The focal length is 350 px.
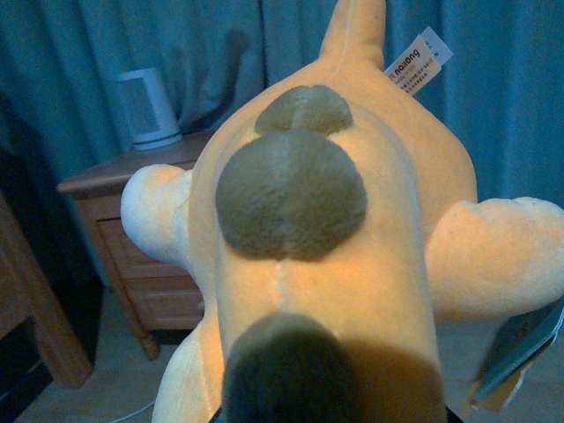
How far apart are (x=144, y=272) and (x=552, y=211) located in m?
0.808

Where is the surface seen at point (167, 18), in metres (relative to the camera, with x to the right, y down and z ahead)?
(-0.282, -0.486, 0.859)

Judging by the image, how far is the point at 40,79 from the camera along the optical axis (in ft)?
3.271

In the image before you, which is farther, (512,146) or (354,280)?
(512,146)

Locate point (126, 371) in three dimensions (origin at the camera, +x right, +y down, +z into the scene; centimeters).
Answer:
(-38.8, 38.9, 86.7)

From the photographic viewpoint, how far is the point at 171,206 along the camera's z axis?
5.54 inches

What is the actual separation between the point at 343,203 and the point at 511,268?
0.080m

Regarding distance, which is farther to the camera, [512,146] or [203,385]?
[512,146]

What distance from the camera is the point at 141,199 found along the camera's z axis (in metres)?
0.153

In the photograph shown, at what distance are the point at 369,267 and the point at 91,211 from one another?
0.798 meters

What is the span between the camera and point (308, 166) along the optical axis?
0.063m

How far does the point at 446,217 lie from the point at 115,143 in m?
1.104

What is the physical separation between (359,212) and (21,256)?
866 mm

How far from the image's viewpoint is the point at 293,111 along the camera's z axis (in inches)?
2.86

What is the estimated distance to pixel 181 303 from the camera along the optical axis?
0.832 m

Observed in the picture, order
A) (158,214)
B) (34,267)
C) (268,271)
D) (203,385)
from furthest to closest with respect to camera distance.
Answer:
(34,267), (158,214), (203,385), (268,271)

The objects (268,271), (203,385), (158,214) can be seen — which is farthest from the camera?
(158,214)

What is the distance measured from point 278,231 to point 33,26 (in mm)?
1217

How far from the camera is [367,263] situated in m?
0.066

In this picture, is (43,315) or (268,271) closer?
(268,271)

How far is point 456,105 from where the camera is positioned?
2.597 feet

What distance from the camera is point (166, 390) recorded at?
4.27 inches

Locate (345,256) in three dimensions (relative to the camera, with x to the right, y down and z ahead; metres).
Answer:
(0.012, 0.007, 0.064)
